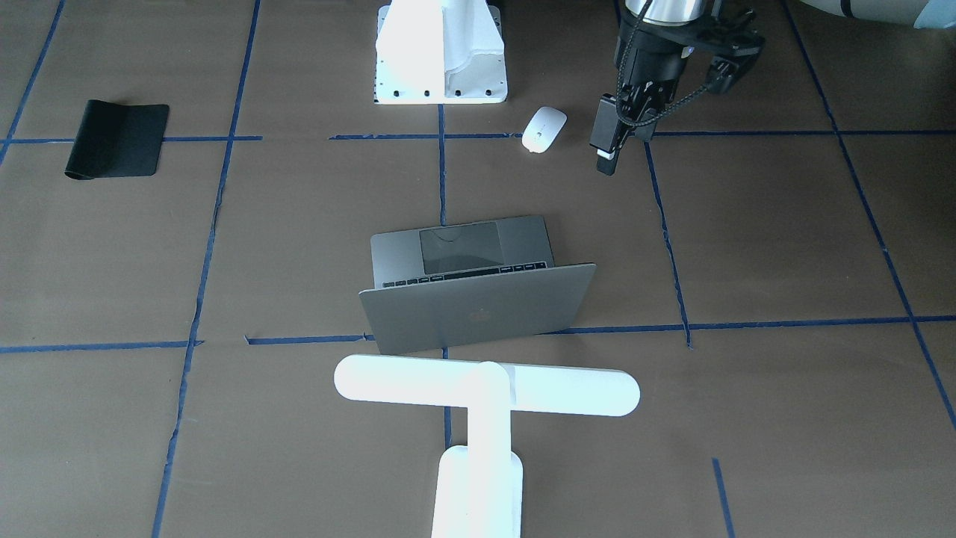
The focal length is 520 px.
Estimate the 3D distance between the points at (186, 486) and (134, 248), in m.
0.411
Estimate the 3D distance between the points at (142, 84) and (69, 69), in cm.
15.3
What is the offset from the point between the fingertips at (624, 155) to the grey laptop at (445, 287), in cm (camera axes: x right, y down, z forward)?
-22.0, 16.2, 2.1
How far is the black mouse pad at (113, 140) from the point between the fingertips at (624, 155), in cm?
92.5
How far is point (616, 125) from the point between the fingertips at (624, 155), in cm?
10.7
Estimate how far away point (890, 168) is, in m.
1.016
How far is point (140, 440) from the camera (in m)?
0.752
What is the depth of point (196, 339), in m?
0.815
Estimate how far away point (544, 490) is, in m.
0.748
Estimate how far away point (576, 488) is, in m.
0.750
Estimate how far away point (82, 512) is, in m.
0.712
